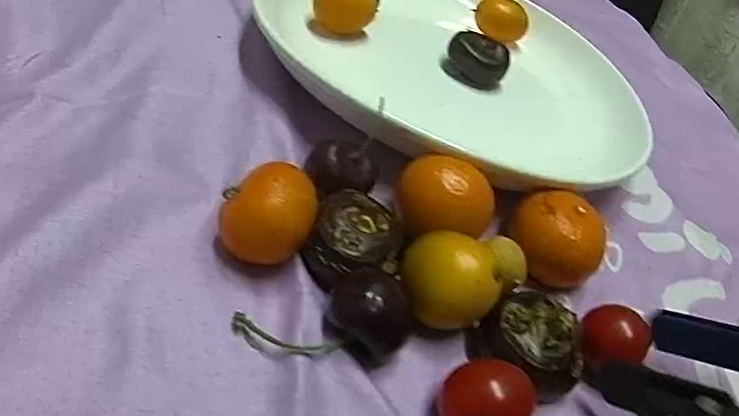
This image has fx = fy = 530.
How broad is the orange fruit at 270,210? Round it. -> 4 centimetres
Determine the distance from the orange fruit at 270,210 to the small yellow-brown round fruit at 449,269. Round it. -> 6 centimetres
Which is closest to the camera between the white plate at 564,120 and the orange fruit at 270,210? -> the orange fruit
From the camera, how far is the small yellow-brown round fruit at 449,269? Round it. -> 17 centimetres
